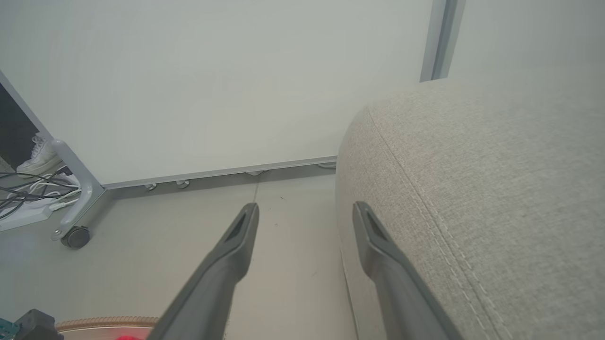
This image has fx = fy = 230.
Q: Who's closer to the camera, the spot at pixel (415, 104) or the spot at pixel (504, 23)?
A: The spot at pixel (415, 104).
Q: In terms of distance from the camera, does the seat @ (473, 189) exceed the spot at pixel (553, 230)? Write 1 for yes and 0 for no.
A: 1
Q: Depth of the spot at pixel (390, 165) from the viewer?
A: 21.1 centimeters.
